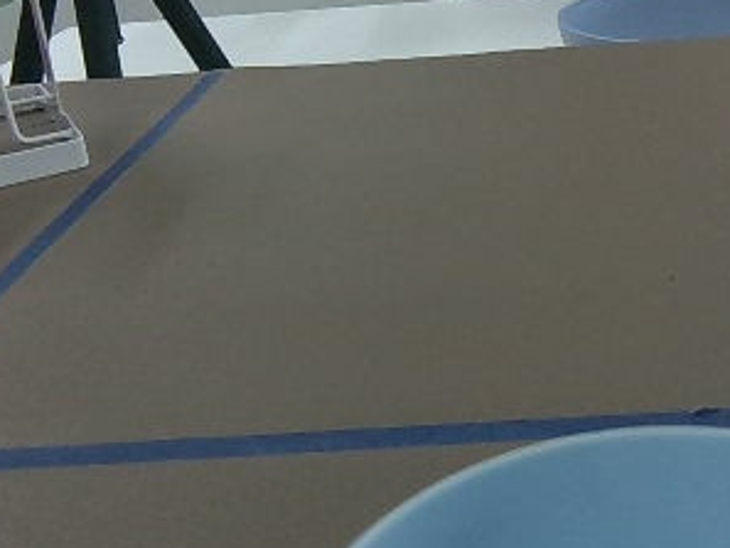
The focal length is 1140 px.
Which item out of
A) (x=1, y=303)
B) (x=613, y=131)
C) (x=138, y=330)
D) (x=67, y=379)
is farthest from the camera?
(x=613, y=131)

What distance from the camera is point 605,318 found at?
13.70 inches

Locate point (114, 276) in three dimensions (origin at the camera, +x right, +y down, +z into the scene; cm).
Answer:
(-8.9, 0.0, 42.8)

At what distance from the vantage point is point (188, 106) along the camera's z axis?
62.4 cm

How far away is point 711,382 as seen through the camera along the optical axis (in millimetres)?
308

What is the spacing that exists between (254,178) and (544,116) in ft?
0.462

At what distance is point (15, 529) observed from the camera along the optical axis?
0.967 feet

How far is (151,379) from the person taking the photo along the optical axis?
0.353m

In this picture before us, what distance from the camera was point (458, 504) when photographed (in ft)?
0.644

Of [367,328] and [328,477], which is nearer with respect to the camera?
[328,477]

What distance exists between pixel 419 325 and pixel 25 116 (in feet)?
1.134

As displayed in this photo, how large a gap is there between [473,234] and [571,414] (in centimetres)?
12.9

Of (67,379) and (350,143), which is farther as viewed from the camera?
(350,143)

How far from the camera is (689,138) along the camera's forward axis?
485 mm

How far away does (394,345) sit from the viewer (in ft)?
1.156

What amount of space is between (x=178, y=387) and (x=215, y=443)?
0.036 meters

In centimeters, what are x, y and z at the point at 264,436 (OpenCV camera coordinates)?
(-2.6, 4.3, 31.6)

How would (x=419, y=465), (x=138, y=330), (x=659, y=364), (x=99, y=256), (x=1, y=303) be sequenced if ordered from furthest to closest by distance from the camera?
(x=99, y=256) > (x=1, y=303) > (x=138, y=330) > (x=659, y=364) > (x=419, y=465)

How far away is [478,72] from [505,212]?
20.3cm

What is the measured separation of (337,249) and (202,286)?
0.163ft

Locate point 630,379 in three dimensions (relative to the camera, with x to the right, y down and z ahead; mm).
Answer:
(73, 30, 314)

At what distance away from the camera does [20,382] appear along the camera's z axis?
364 mm

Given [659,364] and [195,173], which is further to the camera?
[195,173]
